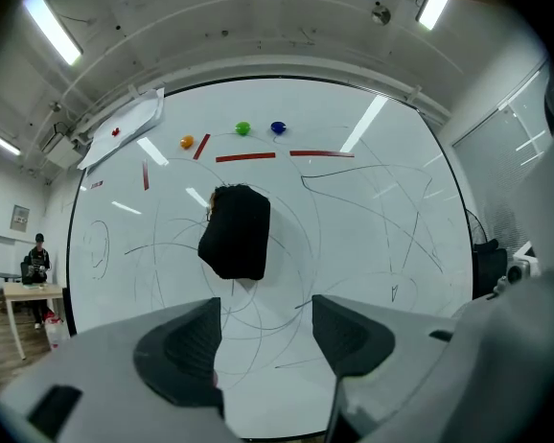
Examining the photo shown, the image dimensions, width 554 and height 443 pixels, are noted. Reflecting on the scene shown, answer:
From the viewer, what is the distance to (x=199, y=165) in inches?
9.18

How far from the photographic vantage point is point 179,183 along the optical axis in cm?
22.2

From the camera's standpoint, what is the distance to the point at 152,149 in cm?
23.9

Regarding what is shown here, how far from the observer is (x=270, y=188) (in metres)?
0.230

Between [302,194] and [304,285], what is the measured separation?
14.0 cm

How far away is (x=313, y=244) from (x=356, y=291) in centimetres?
10.2

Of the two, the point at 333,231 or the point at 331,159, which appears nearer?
the point at 333,231

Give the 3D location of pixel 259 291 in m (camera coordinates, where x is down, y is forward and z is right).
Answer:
(0.099, 0.191, -0.024)

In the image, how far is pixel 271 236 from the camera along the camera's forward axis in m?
0.211

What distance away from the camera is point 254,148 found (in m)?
0.248

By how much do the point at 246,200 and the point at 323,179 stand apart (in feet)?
0.471

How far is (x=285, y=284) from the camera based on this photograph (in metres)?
0.195

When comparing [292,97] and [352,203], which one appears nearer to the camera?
[352,203]

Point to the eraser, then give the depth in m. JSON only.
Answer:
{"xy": [237, 234], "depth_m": 0.154}

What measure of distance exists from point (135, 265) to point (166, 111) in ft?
1.272

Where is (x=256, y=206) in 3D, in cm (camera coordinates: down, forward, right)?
(-1.8, 17.3, -2.5)

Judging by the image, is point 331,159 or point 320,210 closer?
point 320,210

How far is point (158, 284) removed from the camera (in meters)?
0.178
